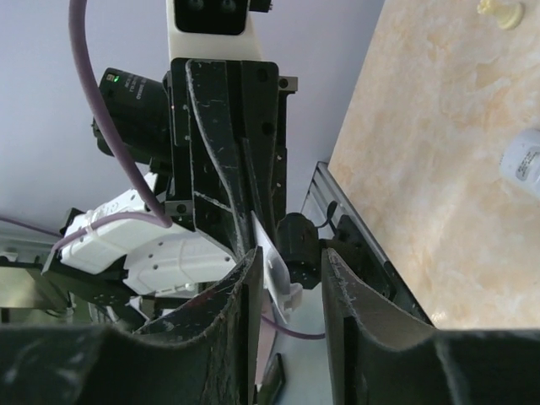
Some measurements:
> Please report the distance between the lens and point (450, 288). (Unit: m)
~0.350m.
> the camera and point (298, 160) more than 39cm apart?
Yes.
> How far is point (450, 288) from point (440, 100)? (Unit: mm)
~217mm.
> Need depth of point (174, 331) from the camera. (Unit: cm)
~7.1cm.
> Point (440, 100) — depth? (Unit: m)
~0.413m.
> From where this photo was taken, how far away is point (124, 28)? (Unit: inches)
~24.6in.
